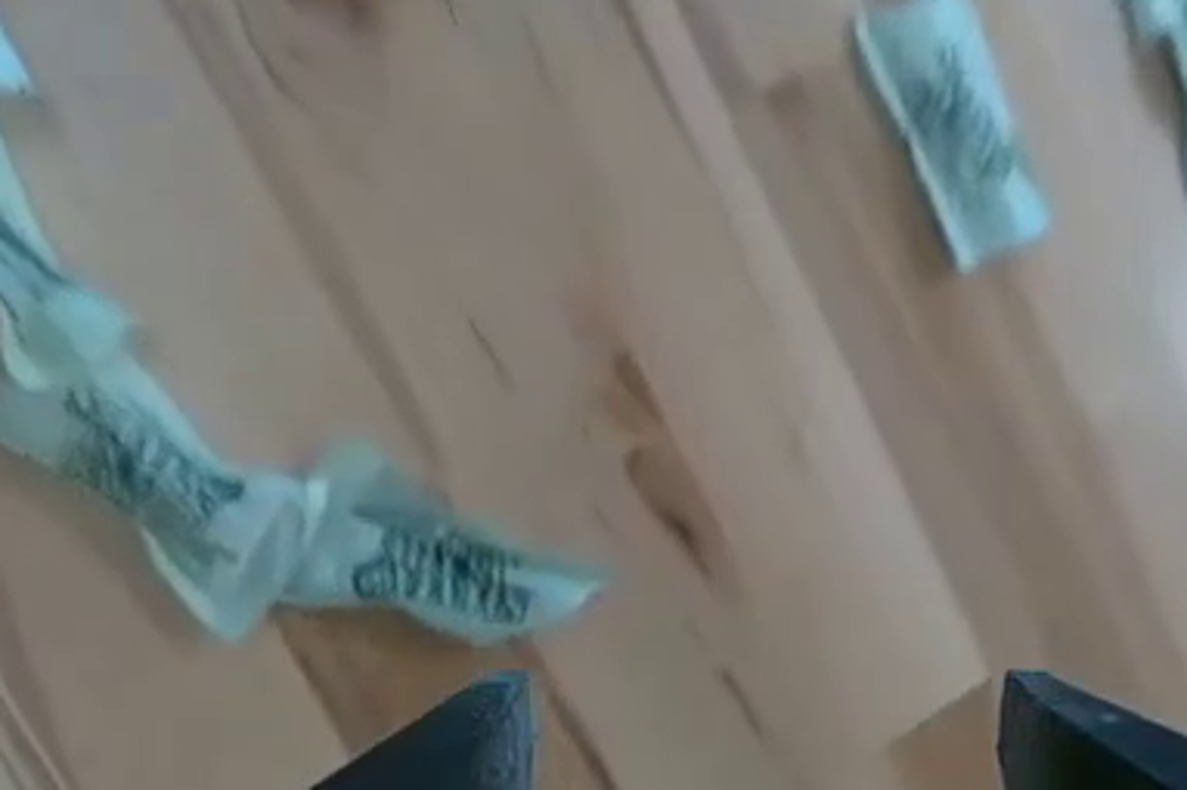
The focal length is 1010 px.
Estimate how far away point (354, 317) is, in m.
0.194
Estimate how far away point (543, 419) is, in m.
0.205
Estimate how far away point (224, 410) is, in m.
0.187
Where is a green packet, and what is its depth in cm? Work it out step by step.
Pixel: (398, 553)
Opposite edges: (321, 522), (594, 594)
Size in pixels = sqrt((594 - 321)^2 + (594 - 522)^2) = 282 px
Physical size: about 5.4 cm
Distance = focal length * physical size / size in pixels = 1010 * 5.4 / 282 = 19.3 cm
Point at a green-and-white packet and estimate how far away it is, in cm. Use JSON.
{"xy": [922, 38], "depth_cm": 23.2}
